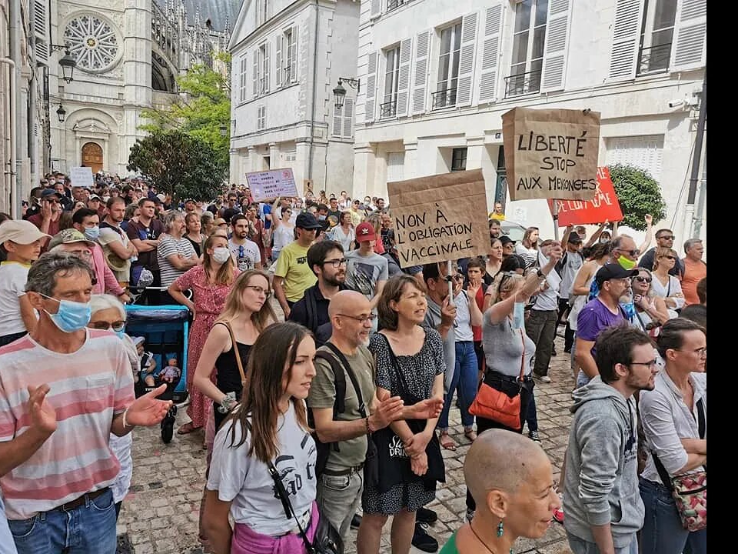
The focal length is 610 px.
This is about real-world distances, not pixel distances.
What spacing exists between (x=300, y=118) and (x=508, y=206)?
52.9ft

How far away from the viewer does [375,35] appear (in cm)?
2178

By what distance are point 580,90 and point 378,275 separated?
1002 centimetres

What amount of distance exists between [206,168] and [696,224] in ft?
46.4

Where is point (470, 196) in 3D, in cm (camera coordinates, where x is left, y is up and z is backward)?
(-73, 58, -443)

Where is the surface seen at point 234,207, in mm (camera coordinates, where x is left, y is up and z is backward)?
(3110, 1603, -13872)

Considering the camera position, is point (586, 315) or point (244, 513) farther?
point (586, 315)

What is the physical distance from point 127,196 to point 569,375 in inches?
448

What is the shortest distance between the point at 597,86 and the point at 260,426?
13334mm

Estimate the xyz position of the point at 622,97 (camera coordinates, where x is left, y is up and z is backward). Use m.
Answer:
(-5.29, 3.76, -13.04)

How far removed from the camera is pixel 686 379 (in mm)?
3126

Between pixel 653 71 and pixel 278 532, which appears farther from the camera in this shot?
pixel 653 71

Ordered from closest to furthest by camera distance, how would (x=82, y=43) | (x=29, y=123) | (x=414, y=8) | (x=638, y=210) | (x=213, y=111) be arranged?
(x=638, y=210)
(x=29, y=123)
(x=414, y=8)
(x=213, y=111)
(x=82, y=43)

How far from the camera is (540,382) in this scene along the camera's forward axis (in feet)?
24.7

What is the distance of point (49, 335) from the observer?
2.37m

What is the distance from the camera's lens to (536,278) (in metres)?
4.55

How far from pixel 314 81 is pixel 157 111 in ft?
110

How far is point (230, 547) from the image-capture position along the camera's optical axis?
2.43 m

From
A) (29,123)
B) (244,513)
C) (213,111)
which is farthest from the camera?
(213,111)

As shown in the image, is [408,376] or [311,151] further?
[311,151]

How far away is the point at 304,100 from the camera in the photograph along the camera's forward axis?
2911cm

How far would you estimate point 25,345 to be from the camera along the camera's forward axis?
2299 millimetres

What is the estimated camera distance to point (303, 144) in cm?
2911
